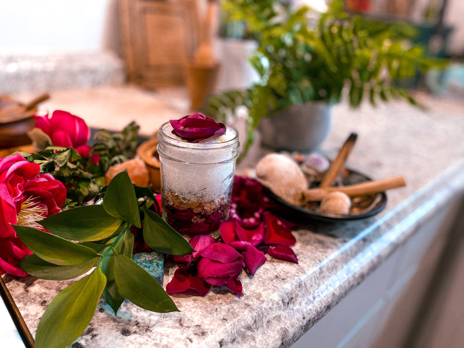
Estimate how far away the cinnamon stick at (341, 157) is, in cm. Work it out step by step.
Endpoints: (357, 134), (323, 188)
Real size ≈ 10.4 cm
Size in the image = √((357 - 323)² + (188 - 134)²) = 64 px
Focal length ≈ 340 px
Depth = focal length × real size / size in the image = 340 × 10.4 / 64 = 55.2 cm
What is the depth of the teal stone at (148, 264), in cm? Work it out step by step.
Endpoints: (132, 256), (163, 284)
Real size ≈ 4.6 cm
Size in the image = √((163 - 132)² + (284 - 256)²) = 42 px
Depth = focal length × real size / size in the image = 340 × 4.6 / 42 = 37.2 cm
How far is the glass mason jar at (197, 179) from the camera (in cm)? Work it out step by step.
Endpoints: (167, 122), (215, 236)
Real size ≈ 14.0 cm
Size in the image = √((215 - 167)² + (236 - 122)²) = 124 px
Depth = focal length × real size / size in the image = 340 × 14.0 / 124 = 38.4 cm
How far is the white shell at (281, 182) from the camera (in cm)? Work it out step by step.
Endpoints: (256, 164), (301, 200)
Real size ≈ 8.4 cm
Size in the image = √((301 - 256)² + (200 - 164)²) = 58 px
Depth = focal length × real size / size in the image = 340 × 8.4 / 58 = 49.2 cm
